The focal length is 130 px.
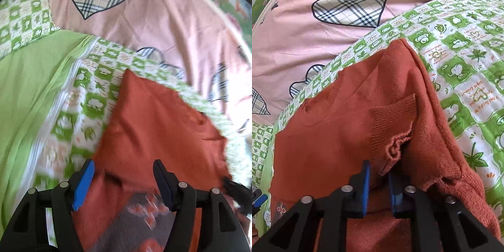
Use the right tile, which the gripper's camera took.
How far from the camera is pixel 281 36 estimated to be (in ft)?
0.84

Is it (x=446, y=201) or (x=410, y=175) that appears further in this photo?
(x=410, y=175)

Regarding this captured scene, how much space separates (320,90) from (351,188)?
0.32 metres

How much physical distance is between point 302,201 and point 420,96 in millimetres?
132

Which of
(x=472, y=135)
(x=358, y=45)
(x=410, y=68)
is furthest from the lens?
(x=358, y=45)

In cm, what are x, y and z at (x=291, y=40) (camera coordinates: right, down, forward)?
(-26.2, -26.2, 27.6)

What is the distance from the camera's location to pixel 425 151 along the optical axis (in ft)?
0.29

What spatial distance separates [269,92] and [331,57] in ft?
1.03

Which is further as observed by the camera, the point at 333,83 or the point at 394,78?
the point at 333,83

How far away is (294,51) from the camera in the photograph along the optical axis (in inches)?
11.98

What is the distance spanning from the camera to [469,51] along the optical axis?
0.12 meters

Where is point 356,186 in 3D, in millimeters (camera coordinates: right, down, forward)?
(-14, 40, 81)

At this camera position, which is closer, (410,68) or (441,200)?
(441,200)

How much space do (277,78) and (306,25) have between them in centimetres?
22.0

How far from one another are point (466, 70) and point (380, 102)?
0.11m

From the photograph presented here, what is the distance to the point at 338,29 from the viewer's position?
294 mm

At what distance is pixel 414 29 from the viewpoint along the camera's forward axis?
197mm

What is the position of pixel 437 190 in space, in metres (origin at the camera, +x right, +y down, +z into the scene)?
(0.040, 0.044, 0.076)

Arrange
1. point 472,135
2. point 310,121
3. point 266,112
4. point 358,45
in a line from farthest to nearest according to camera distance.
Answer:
1. point 266,112
2. point 358,45
3. point 310,121
4. point 472,135

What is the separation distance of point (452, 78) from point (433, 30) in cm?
11.7

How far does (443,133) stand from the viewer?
0.09m

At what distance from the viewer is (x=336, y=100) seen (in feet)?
0.77

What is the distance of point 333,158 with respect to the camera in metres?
0.17
